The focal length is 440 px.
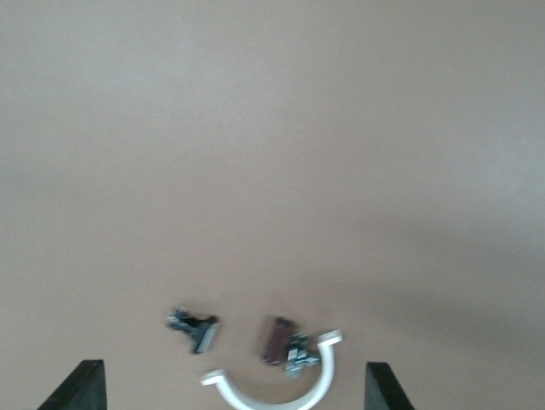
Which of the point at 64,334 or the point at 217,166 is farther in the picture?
the point at 64,334

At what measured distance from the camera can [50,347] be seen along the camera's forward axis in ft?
2.081

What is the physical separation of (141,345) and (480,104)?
557 mm

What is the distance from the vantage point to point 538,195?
0.561 m

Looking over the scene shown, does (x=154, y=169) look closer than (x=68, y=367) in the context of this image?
Yes

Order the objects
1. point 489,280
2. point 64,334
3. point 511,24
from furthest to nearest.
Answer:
point 64,334 > point 489,280 > point 511,24

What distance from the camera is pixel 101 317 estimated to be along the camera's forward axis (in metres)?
0.622

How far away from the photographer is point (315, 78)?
1.835ft

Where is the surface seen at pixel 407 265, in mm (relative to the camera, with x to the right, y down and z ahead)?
(178, 81, 583)

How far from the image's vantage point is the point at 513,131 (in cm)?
55.3

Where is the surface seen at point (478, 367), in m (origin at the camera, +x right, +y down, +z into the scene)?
(0.280, 0.221, 0.596)

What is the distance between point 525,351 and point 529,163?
0.251 meters

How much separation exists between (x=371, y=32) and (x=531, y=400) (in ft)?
1.754

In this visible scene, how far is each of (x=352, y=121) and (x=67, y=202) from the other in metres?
0.399

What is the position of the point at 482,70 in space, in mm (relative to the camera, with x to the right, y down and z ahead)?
(256, -164, 545)

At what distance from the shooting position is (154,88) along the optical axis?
574 millimetres

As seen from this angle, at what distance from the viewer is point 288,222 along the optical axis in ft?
1.923

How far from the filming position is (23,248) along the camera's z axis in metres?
0.616

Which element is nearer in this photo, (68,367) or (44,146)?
(44,146)

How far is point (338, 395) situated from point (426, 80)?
0.438m

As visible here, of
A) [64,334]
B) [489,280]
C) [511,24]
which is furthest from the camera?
[64,334]

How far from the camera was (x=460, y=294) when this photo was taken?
584mm

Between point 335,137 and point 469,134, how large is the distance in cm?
16.6
